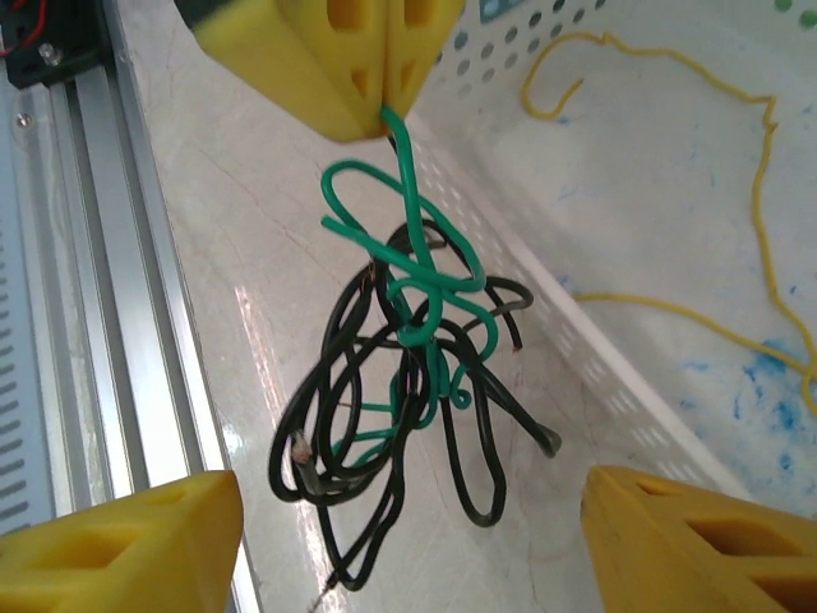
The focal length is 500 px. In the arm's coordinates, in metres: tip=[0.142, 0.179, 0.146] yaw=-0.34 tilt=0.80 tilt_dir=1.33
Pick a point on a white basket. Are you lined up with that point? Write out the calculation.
White basket: pixel (622, 197)
Going straight down, the gripper lands at: (440, 488)
Gap right in the image ≈ 0.095 m
Gap up in the image ≈ 0.136 m
Image right, in the arm's axes = (cos(yaw), sin(yaw)) = (cos(-0.34), sin(-0.34)) = (0.943, -0.333)
Image up, in the arm's axes = (-sin(yaw), cos(yaw)) = (0.333, 0.943)
Move = gap right × image right + gap up × image up = 0.095 × (0.943, -0.333) + 0.136 × (0.333, 0.943) = (0.135, 0.097) m
Goal = tip + move = (0.142, 0.179) + (0.135, 0.097) = (0.277, 0.276) m
Distance to move = √(0.135² + 0.097²) = 0.166 m
Lined up (within 0.02 m)? 0.166 ≥ 0.02, so no
